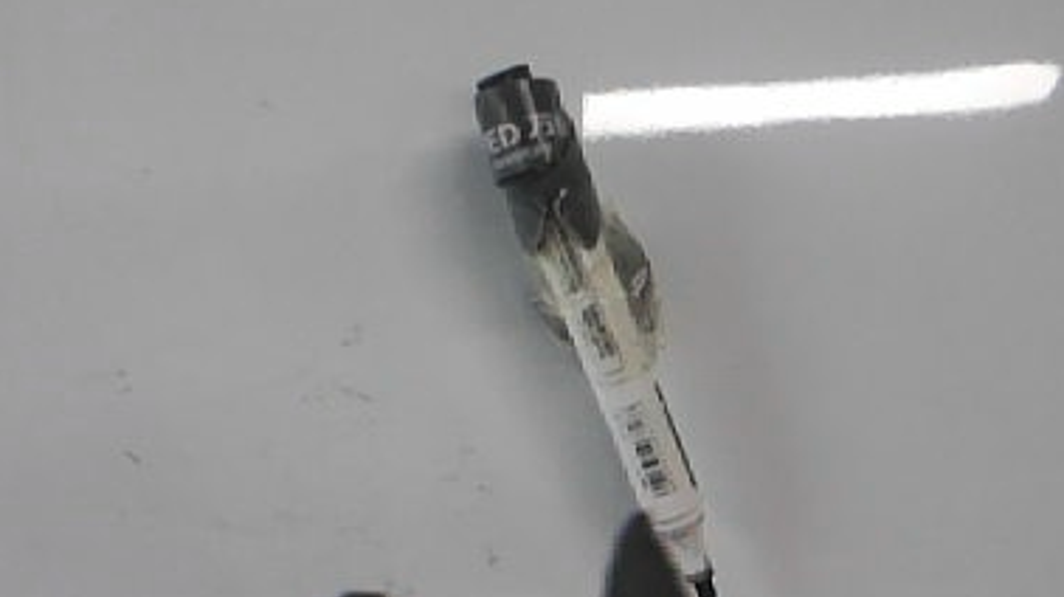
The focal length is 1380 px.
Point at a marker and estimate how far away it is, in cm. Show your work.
Pixel: (592, 274)
Endpoints: (490, 76), (703, 501)
Apparent size = sqrt((703 - 490)^2 + (501 - 76)^2) = 475 px
Actual size: about 11.0 cm
Depth = focal length * actual size / apparent size = 1380 * 11.0 / 475 = 32.0 cm
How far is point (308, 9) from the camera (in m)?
0.32
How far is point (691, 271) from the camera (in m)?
0.34
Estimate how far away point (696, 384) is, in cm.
34.1
